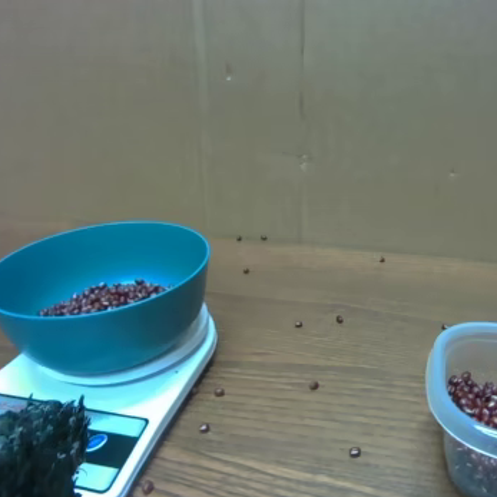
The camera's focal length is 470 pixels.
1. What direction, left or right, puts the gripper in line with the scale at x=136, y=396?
left
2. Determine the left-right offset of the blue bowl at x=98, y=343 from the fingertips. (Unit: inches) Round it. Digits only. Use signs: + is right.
-6
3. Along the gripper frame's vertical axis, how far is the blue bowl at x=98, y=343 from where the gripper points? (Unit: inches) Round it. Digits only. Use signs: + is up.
-4
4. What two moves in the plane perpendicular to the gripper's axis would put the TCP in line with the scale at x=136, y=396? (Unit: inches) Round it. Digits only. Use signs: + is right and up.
(-5, -6)
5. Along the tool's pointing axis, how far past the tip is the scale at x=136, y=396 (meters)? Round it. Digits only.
0.19
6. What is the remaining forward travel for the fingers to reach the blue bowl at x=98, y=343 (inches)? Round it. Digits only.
7
